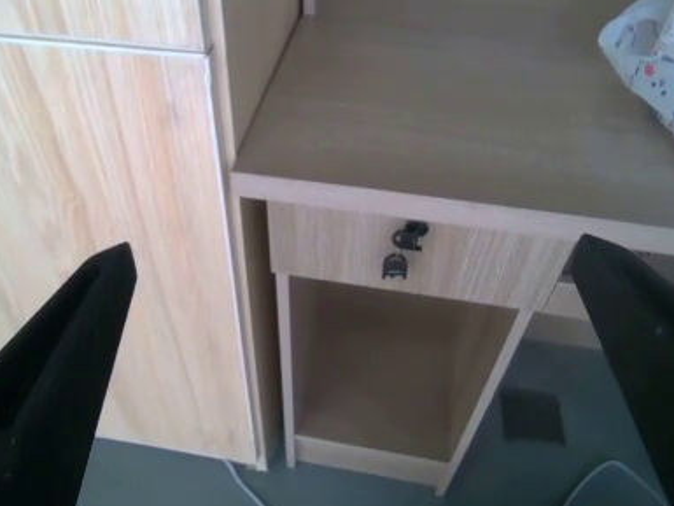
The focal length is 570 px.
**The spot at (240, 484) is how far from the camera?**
95.0 cm.

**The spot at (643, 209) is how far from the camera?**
49.8 cm.

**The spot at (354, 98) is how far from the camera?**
58.6 cm.

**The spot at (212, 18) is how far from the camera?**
42.0 cm.

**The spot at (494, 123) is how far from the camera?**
57.1 cm.

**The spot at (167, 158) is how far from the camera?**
49.2 cm.

